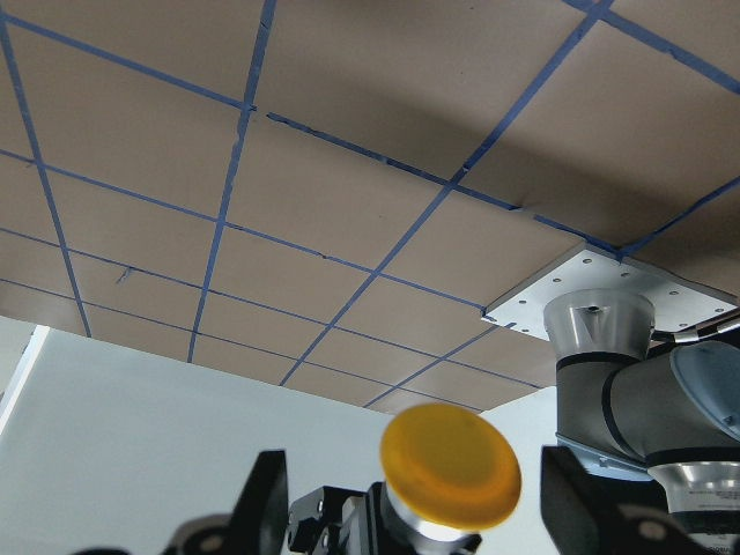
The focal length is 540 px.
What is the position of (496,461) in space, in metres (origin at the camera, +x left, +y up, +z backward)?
(-0.052, -0.076, -0.222)

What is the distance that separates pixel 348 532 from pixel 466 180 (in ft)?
1.392

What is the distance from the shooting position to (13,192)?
0.768 m

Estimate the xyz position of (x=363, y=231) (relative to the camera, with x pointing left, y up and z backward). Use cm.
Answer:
(1.0, 6.3, -71.5)

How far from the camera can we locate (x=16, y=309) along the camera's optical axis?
118.8 cm

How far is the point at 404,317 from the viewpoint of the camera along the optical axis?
92.0cm

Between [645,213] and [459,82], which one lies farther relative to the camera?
[645,213]

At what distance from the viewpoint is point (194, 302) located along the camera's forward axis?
1006mm

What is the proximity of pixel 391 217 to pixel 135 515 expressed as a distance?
1.285m

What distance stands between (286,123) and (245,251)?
297 millimetres

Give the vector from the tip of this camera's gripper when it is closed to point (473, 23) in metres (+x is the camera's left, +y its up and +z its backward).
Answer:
(-0.070, 0.263, -0.270)

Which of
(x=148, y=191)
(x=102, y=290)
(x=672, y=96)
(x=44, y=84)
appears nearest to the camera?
(x=672, y=96)

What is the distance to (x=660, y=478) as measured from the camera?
55.0 cm

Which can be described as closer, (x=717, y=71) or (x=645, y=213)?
(x=717, y=71)

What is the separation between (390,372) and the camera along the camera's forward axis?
45.93 inches

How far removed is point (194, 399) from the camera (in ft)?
5.291

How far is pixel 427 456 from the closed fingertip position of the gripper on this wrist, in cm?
6.3

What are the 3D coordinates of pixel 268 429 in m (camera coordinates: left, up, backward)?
(0.311, -0.457, -1.630)

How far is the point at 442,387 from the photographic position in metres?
1.196

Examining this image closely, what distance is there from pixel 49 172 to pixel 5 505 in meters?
1.186

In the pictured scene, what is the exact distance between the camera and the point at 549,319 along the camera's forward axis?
0.769m

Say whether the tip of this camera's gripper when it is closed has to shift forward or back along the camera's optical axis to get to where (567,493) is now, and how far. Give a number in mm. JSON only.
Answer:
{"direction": "back", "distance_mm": 22}

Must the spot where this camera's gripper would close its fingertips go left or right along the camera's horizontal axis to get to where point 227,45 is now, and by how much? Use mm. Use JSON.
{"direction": "left", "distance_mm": 144}

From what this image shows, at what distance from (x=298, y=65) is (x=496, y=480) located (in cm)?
41.2

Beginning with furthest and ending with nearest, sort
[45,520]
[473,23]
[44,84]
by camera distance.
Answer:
[45,520] > [44,84] > [473,23]

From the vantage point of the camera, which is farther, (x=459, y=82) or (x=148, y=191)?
(x=148, y=191)

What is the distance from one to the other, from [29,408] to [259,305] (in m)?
1.006
